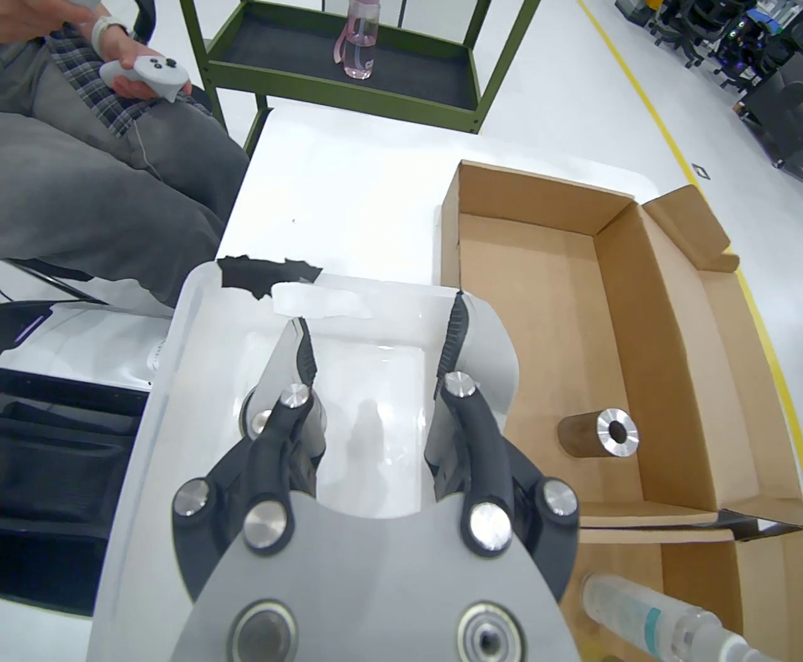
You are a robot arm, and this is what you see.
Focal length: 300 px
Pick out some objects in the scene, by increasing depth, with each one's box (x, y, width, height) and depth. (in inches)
- metal cylinder: [557, 408, 82, 50], 9.2 in
- white plastic bin: [88, 263, 368, 399], 11.4 in
- brown cardboard box: [442, 162, 361, 366], 13.5 in
- pink water bottle: [334, 0, 46, 80], 27.4 in
- green metal cart: [181, 0, 359, 155], 28.9 in
- black storage tray: [213, 5, 264, 105], 29.4 in

